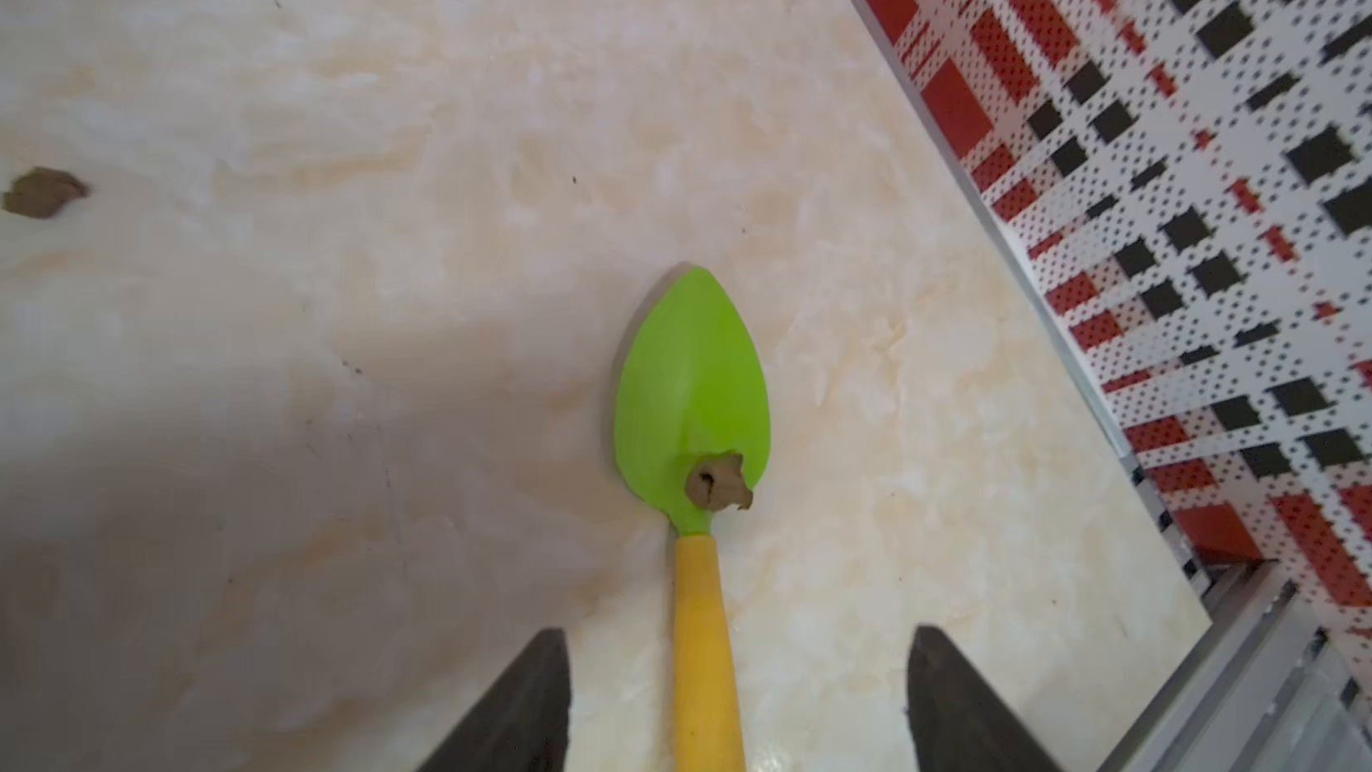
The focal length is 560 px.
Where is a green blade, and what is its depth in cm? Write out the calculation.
Position in the image: (691, 385)
Opposite edges: (692, 270), (692, 534)
Span in the image = 534 − 270 = 264 px
Real span ≈ 10.9 cm
Depth = focal length × real span ÷ span in the image = 560 × 10.9 ÷ 264 = 23.1 cm
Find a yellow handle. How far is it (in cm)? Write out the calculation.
Position in the image: (707, 735)
Opposite edges: (674, 690), (735, 689)
Span in the image = √((735 − 674)² + (690 − 689)²) = 61 px
Real span ≈ 2.1 cm
Depth = focal length × real span ÷ span in the image = 560 × 2.1 ÷ 61 = 19.3 cm
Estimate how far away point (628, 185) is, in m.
0.286
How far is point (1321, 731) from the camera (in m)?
0.309
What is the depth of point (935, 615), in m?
0.261
